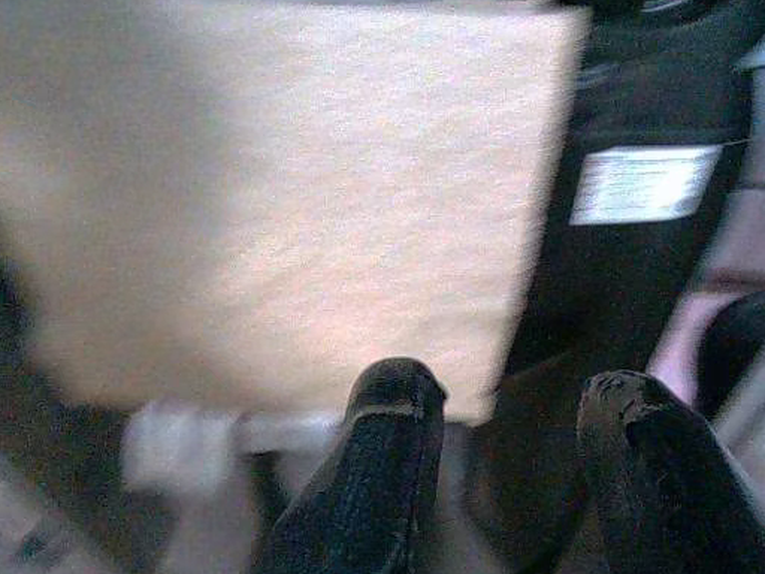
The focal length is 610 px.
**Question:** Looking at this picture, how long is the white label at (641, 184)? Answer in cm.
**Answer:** 7.0cm.

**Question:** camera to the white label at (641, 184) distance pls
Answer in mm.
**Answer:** 310mm.

